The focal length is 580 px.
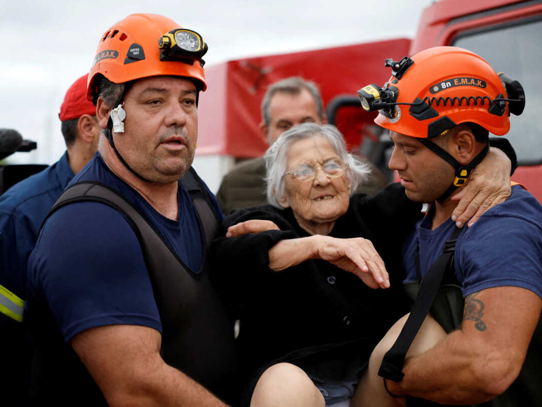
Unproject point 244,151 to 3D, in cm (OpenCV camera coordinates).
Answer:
(-34, -67, 751)

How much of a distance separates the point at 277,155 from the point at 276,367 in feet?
4.13

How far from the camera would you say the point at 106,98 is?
2.47 meters

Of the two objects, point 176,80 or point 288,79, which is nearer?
point 176,80

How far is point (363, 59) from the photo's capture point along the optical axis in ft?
25.3

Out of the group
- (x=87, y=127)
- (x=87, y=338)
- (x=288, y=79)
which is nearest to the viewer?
(x=87, y=338)

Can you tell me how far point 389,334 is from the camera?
2.45 metres

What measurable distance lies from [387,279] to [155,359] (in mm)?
925

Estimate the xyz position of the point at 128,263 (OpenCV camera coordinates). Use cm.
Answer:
(-51, 21, 207)

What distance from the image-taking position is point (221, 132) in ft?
24.4

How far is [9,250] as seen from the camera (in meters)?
3.09

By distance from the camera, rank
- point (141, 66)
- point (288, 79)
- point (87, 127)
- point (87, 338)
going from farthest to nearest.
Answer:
point (288, 79) > point (87, 127) > point (141, 66) > point (87, 338)

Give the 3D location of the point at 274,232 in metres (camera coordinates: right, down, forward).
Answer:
(0.02, 0.13, 2.58)

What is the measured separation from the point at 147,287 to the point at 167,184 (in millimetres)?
595

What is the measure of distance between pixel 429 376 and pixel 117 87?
167cm

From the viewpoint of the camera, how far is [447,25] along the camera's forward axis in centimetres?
417

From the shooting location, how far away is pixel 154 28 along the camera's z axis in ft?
8.04

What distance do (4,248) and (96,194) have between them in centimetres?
119

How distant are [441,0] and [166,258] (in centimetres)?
308

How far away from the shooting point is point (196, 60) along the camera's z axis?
2503 mm

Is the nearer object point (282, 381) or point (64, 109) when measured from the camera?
point (282, 381)

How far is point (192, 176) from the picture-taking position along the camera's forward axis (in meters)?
2.94

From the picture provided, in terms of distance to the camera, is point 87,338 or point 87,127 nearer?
point 87,338
